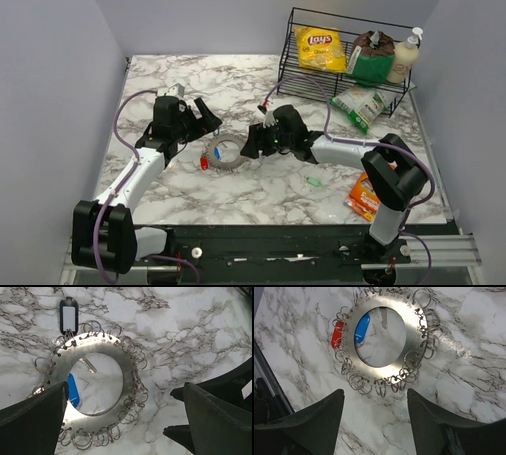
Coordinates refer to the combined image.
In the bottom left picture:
| the small dark oval tag at (68,319) tip-to-tip length | 4.4 cm |
| width of the small dark oval tag at (68,319) in scene | 2.2 cm |
| the small dark oval tag at (68,319) distance from lens | 25.3 cm |
